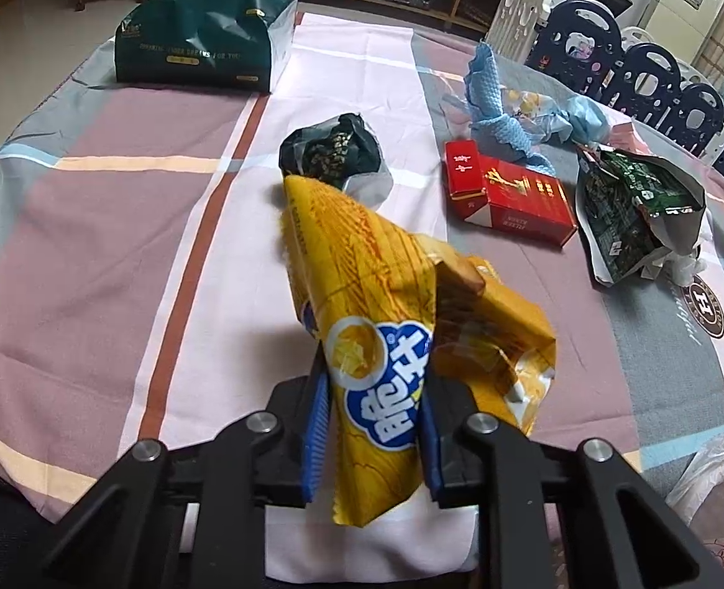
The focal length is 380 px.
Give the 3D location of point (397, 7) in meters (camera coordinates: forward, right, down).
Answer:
(1.778, 0.204, -1.674)

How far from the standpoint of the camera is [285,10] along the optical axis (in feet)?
0.849

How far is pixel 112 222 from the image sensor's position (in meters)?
0.189

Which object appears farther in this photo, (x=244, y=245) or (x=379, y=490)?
(x=244, y=245)

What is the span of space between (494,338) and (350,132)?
0.413ft

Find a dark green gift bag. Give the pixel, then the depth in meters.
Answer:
[206,37], 0.241 meters

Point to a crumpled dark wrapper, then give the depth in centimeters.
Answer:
(333, 152), 18.2 centimeters

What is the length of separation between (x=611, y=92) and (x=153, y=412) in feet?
5.834

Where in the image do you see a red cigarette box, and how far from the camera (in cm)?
(510, 196), 24.0 cm

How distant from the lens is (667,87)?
3.513 ft

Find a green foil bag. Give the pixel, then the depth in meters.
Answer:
[628,205], 0.232 meters

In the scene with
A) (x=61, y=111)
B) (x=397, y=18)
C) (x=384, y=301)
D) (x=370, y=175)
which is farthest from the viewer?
(x=397, y=18)

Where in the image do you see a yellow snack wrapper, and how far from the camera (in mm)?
(373, 305), 96 mm

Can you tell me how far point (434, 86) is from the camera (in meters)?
0.352

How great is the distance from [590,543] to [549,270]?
0.721ft

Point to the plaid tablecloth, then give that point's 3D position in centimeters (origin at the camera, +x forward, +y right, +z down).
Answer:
[75, 242], at (17.5, -16.7, -2.5)

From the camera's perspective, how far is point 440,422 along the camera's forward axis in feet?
0.269

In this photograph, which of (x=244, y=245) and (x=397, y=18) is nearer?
(x=244, y=245)

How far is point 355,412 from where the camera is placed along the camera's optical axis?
95 millimetres

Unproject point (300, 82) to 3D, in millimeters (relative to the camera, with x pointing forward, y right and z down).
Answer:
(303, -57, -190)

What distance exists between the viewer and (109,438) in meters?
0.131

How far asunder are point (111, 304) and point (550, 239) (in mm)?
282

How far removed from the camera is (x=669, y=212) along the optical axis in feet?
0.618
